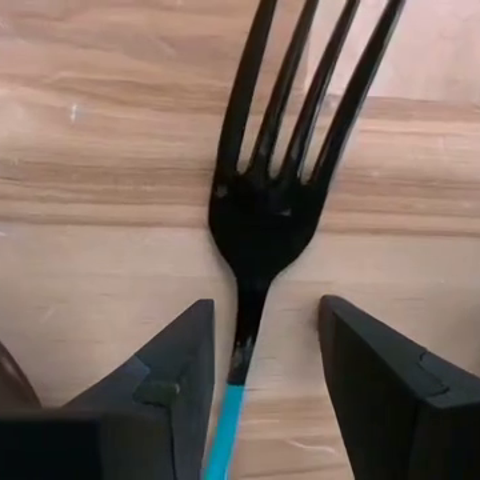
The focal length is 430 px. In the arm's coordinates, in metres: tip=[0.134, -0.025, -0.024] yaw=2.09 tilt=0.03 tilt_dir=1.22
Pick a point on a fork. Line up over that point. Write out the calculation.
Fork: at (266, 207)
Where the gripper would land: (267, 315)
Gap right in the picture ≈ -0.002 m
Gap up in the picture ≈ 0.029 m
Picture right, in the arm's axes = (cos(yaw), sin(yaw)) = (cos(2.09), sin(2.09)) = (-0.496, 0.868)
Picture up, in the arm's axes = (-sin(yaw), cos(yaw)) = (-0.868, -0.496)
Move = gap right × picture right + gap up × picture up = -0.002 × (-0.496, 0.868) + 0.029 × (-0.868, -0.496) = (-0.024, -0.016) m
Target = tip + move = (0.134, -0.025) + (-0.024, -0.016) = (0.110, -0.041) m
Distance to move = √((-0.024)² + (-0.016)²) = 0.029 m
Lined up before moving (within 0.02 m)? 0.029 ≥ 0.02, so no
